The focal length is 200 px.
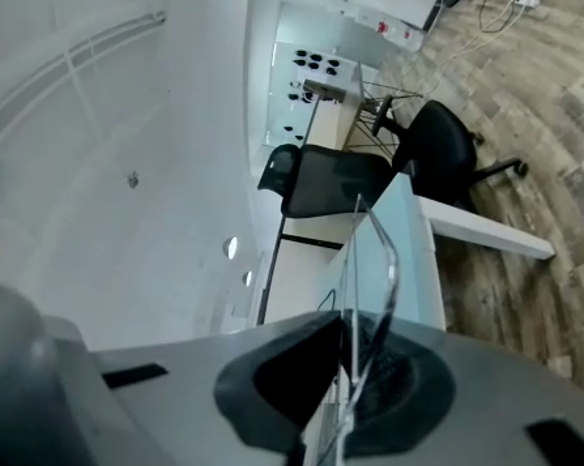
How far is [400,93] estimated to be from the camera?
189.3cm

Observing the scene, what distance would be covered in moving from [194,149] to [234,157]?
85.1 centimetres

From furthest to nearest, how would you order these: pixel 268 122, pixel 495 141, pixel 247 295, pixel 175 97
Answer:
1. pixel 247 295
2. pixel 268 122
3. pixel 175 97
4. pixel 495 141

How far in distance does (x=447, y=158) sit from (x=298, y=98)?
476.9 cm

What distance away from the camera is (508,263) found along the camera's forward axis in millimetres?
534

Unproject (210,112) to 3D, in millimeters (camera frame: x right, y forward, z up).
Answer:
(-1416, 2916, 1900)

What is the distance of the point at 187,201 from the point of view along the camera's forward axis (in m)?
4.346

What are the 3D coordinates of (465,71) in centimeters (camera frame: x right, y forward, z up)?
(120.0, 78.5, 119.4)

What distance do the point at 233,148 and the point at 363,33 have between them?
11.270 feet

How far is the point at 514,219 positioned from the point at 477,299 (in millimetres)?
436

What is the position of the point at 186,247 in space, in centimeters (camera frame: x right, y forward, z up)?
(-244.3, 453.3, -35.4)

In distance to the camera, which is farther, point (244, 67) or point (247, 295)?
point (247, 295)

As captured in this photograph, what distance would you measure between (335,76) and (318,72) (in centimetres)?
39.6

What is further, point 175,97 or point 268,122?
point 268,122

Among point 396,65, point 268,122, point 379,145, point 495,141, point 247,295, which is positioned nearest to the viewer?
point 495,141

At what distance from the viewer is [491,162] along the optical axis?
2.149ft

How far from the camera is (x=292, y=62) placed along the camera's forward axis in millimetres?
3494

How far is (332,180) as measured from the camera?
96.5cm

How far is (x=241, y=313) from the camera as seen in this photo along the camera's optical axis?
6661 millimetres

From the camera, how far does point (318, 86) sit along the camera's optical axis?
2368 millimetres

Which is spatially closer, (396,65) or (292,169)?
(292,169)

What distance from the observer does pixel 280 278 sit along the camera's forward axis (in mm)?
1076

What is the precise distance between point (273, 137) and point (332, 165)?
494.9 cm
